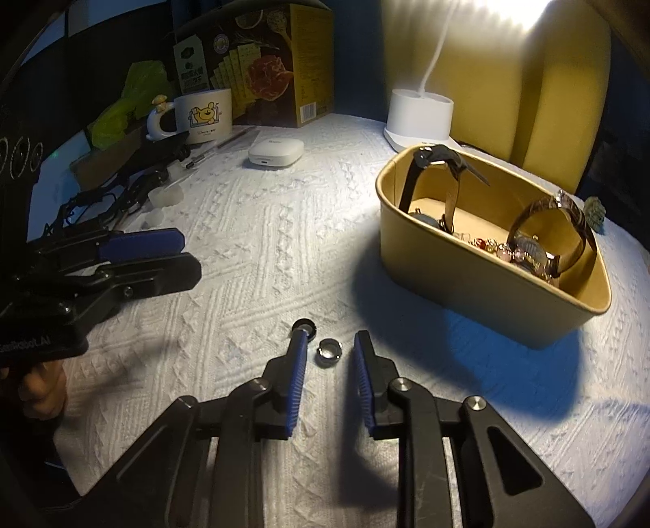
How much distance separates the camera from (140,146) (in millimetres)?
277

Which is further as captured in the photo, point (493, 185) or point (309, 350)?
point (493, 185)

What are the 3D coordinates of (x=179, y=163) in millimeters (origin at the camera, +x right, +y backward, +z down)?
(-200, -266, -145)

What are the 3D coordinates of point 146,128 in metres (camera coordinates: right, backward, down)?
(-0.296, -0.271, -0.233)

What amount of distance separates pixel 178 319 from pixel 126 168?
10.85 inches

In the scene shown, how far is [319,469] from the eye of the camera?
86 mm

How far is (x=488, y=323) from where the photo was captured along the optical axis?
0.122 metres

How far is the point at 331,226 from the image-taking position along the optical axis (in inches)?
7.37

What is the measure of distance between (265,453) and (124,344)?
0.395 ft

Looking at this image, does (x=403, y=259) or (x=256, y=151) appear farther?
(x=256, y=151)

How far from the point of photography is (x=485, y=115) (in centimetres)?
26.4

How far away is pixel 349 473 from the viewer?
0.278ft

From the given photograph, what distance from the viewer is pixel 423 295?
0.143 metres

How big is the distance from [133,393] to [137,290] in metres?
0.078

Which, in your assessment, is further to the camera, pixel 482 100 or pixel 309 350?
pixel 482 100

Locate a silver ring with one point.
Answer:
[329, 349]

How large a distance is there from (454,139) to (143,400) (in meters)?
0.472

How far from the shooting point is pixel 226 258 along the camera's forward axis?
0.170 m

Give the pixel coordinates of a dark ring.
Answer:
(305, 326)
